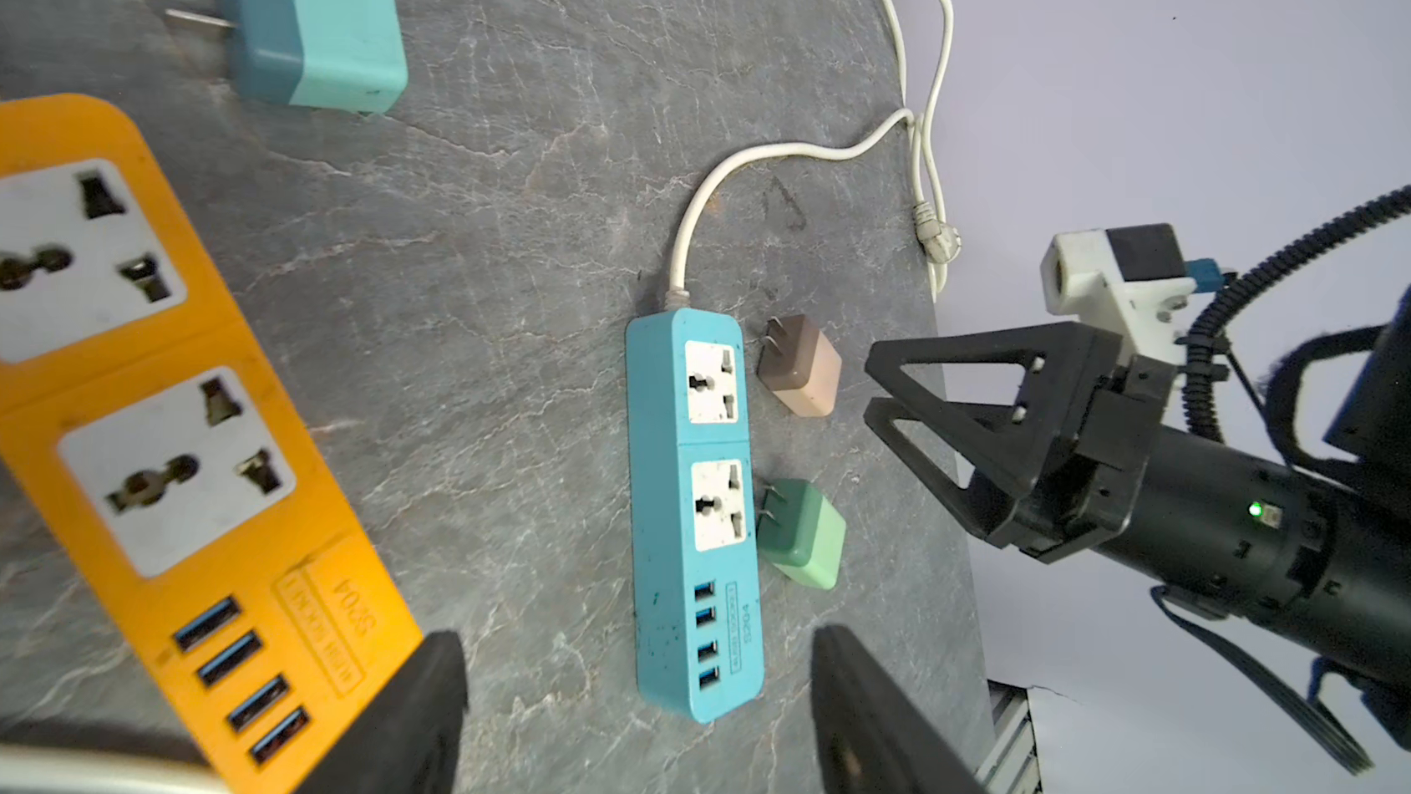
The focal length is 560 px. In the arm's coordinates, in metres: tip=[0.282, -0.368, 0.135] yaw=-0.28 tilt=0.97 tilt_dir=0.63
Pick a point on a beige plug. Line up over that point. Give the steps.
Beige plug: pixel (798, 369)
Spot straight below the gripper: (410, 598)
Gap right in the image: about 0.207 m
Gap up in the image: about 0.087 m
Image right, in the arm's axes = (cos(yaw), sin(yaw)) = (cos(-0.28), sin(-0.28)) = (0.961, -0.276)
Image up, in the arm's axes = (-sin(yaw), cos(yaw)) = (0.276, 0.961)
Move = gap right * image right + gap up * image up = 0.207 * (0.961, -0.276) + 0.087 * (0.276, 0.961) = (0.223, 0.026) m
Target = tip + move = (0.282, -0.368) + (0.223, 0.026) = (0.505, -0.342) m
Distance to move = sqrt(0.223^2 + 0.026^2) = 0.225 m
Lined up before moving (within 0.02 m)? 0.225 >= 0.02, so no
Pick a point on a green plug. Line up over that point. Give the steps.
Green plug: pixel (798, 520)
Spot straight below the gripper: (410, 598)
Gap right in the image: about 0.202 m
Gap up in the image: about 0.012 m
Image right, in the arm's axes = (cos(yaw), sin(yaw)) = (cos(-0.28), sin(-0.28)) = (0.961, -0.276)
Image up, in the arm's axes = (-sin(yaw), cos(yaw)) = (0.276, 0.961)
Move = gap right * image right + gap up * image up = 0.202 * (0.961, -0.276) + 0.012 * (0.276, 0.961) = (0.197, -0.044) m
Target = tip + move = (0.282, -0.368) + (0.197, -0.044) = (0.479, -0.412) m
Distance to move = sqrt(0.197^2 + (-0.044)^2) = 0.202 m
Lined up before moving (within 0.02 m)? 0.202 >= 0.02, so no
